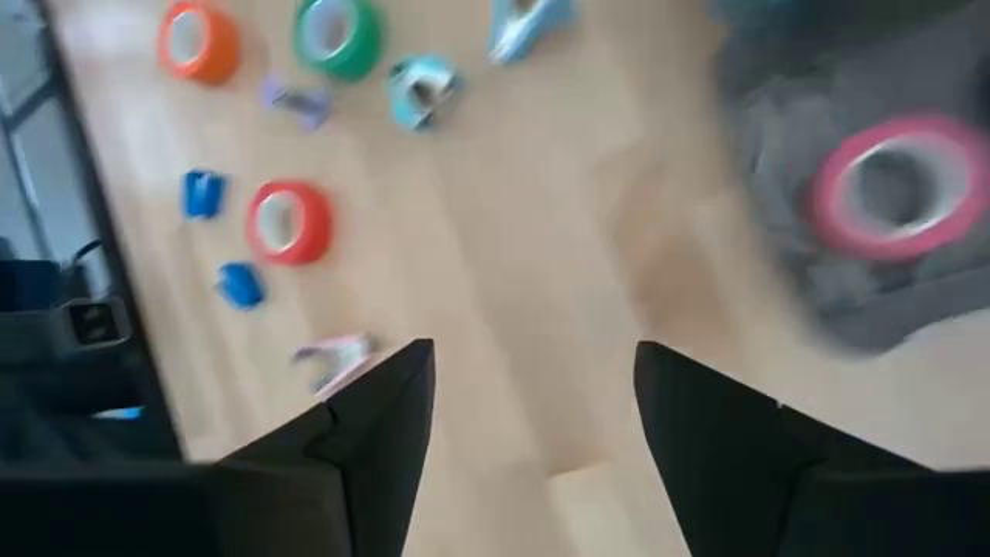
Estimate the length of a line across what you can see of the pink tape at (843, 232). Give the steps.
Physical size: about 6.5 cm
Edges: (900, 118), (900, 259)
Size in pixels = 259 - 118 = 141 px
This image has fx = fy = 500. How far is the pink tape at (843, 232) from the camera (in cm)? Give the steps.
Depth = focal length * physical size / size in pixels = 500 * 6.5 / 141 = 23.0 cm
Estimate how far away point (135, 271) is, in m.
0.472
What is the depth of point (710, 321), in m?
0.280
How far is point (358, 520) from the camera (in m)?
0.063
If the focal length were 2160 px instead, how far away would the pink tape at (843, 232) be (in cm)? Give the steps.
Depth = focal length * physical size / size in pixels = 2160 * 6.5 / 141 = 99.6 cm
